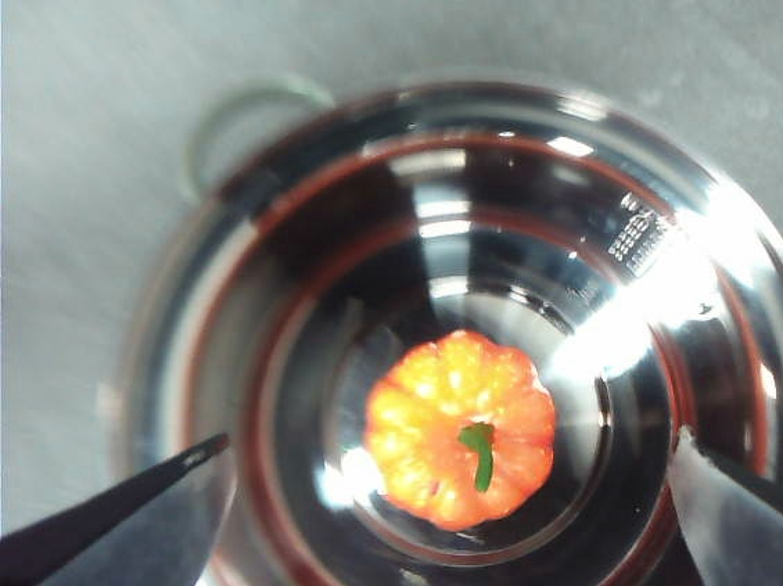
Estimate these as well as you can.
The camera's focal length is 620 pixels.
**Tell me the distance from the viewpoint to the orange pumpkin at (460, 414). Report lengths in centimeters.**
around 22.7 centimeters

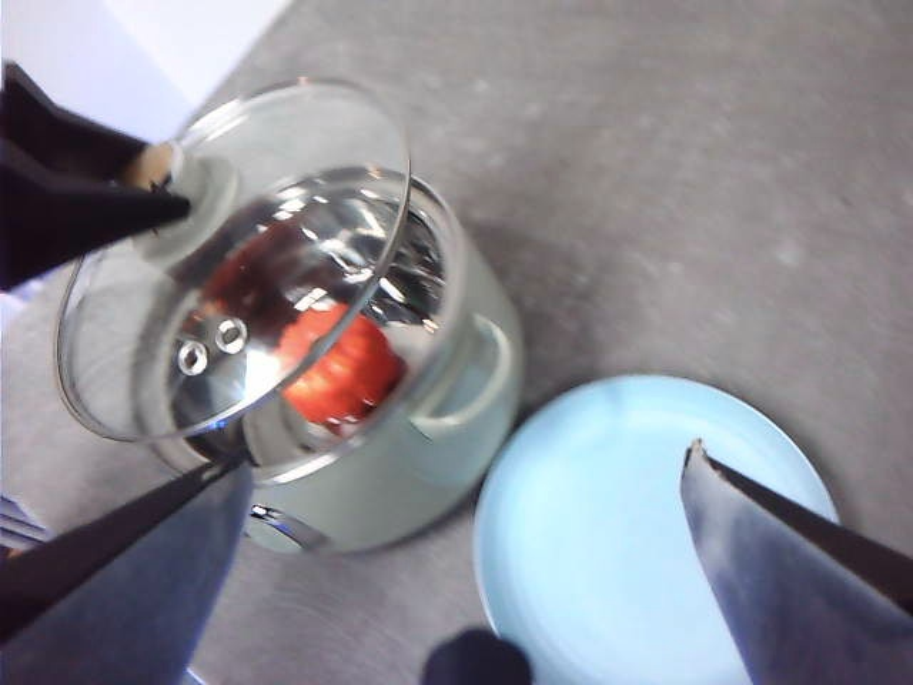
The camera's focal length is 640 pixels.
**Tell me the distance from the viewpoint to the plate at (591, 578). Report lengths in centimeters.**
around 38.1 centimeters

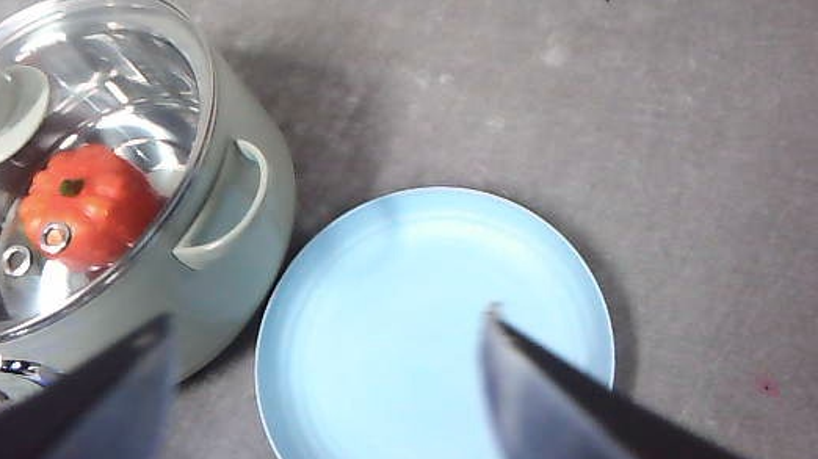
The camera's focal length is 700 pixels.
**Tell me the distance from the viewpoint to the plate at (367, 370). Report lengths in centimeters.**
around 41.6 centimeters

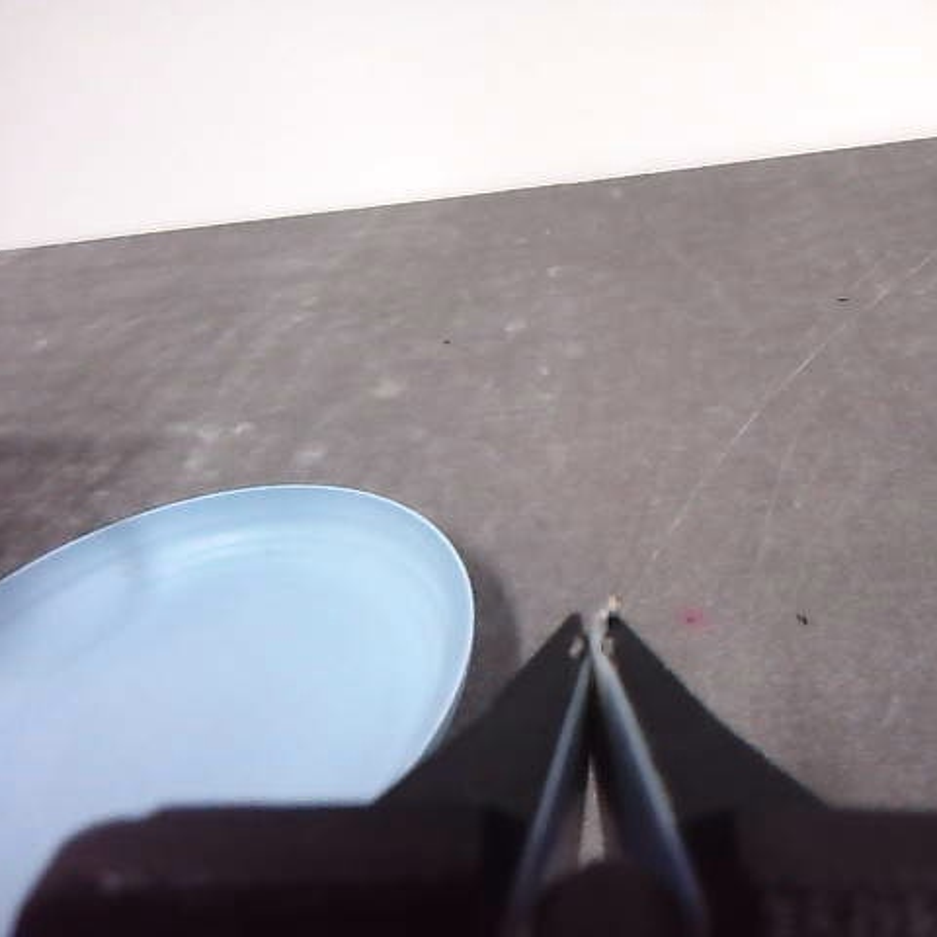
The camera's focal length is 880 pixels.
**Tell me the distance from the viewpoint to the plate at (258, 645). Report lengths in centimeters.**
around 31.2 centimeters

